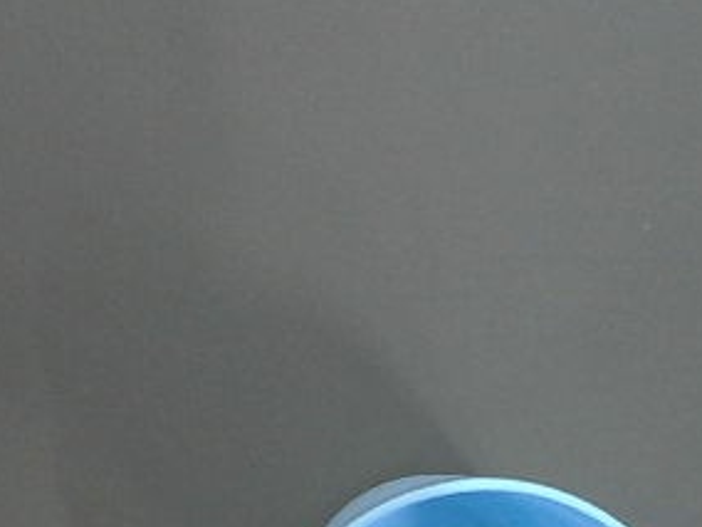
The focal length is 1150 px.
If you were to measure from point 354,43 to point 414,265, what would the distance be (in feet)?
0.180

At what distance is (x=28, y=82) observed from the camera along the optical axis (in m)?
0.269

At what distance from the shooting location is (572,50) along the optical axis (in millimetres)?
277

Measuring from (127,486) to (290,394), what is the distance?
4.1 cm

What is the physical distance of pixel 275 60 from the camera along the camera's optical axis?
27.2 centimetres

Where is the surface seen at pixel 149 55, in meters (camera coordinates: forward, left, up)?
(0.270, 0.046, 0.048)

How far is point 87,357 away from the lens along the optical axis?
26.6cm

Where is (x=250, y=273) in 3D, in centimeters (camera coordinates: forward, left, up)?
(26.9, 2.3, -0.2)

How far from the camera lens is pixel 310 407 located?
0.268 meters

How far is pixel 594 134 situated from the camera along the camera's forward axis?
0.276 m

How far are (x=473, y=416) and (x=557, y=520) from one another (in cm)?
5.3

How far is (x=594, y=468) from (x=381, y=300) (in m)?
0.065

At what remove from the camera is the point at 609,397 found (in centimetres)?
27.3

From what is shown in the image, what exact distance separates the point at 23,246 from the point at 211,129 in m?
0.049

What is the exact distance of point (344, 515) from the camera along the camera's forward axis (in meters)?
0.250

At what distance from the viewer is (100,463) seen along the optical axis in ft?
0.869

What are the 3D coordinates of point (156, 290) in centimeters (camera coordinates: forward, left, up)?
(26.8, 4.4, -0.6)
